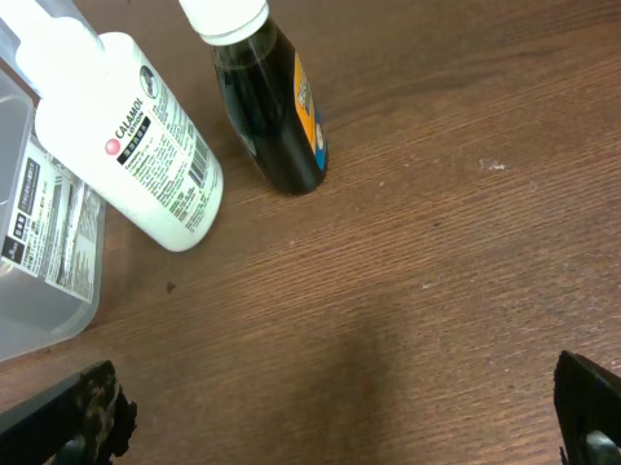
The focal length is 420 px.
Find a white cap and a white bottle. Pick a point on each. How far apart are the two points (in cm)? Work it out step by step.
White cap: at (227, 20), depth ≈ 14.6 cm
White bottle: at (114, 127), depth ≈ 16.3 cm
Gap in the image plane ≈ 5.8 cm
Depth gap = 16.3 − 14.6 = 1.7 cm
Straight-line distance = √(gap in the image plane² + depth gap²) = √(5.8² + 1.7²) = 6.0 cm
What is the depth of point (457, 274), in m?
0.188
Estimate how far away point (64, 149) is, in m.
0.162
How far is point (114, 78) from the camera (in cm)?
16.1
